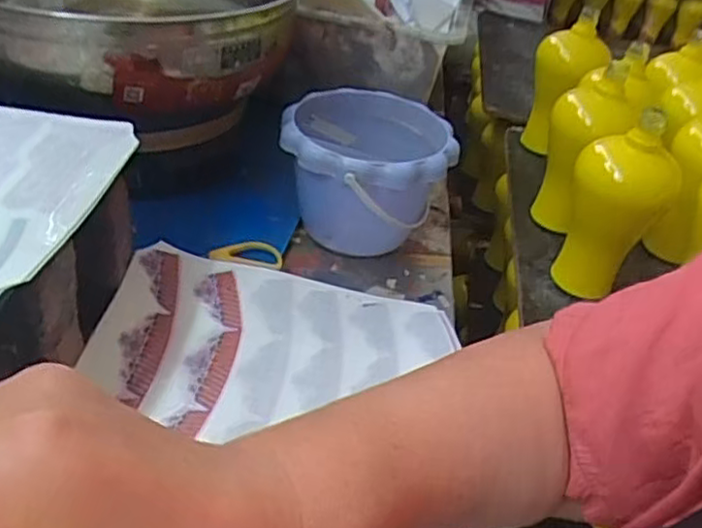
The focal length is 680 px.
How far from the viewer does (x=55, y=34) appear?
0.479 meters

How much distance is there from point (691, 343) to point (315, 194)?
374mm

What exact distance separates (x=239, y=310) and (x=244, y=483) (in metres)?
0.361

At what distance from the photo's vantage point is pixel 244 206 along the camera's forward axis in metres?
0.664

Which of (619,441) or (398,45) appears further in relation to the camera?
(398,45)

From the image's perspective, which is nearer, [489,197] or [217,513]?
[217,513]

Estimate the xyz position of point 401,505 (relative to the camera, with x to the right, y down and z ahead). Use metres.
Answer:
(0.018, 0.086, 0.242)

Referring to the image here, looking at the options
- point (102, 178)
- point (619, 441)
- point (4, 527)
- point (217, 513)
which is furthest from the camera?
point (102, 178)

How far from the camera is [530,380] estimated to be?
31.5 cm

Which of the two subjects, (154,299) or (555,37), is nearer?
(154,299)

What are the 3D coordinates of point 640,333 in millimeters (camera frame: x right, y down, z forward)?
(123, 30, 289)

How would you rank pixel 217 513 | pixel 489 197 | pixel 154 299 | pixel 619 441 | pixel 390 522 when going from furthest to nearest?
pixel 489 197 > pixel 154 299 > pixel 619 441 > pixel 390 522 > pixel 217 513

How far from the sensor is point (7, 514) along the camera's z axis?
149mm

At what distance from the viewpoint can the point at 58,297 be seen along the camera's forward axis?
41.5cm

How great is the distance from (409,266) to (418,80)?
332 millimetres

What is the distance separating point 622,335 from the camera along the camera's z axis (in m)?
0.297

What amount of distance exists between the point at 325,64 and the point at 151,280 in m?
0.386

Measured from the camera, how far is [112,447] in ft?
0.550

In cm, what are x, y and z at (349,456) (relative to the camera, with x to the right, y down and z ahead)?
(-0.1, 6.6, 23.3)

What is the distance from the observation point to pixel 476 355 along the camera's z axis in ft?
1.094

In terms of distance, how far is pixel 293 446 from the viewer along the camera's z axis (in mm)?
230

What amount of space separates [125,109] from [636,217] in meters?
0.506
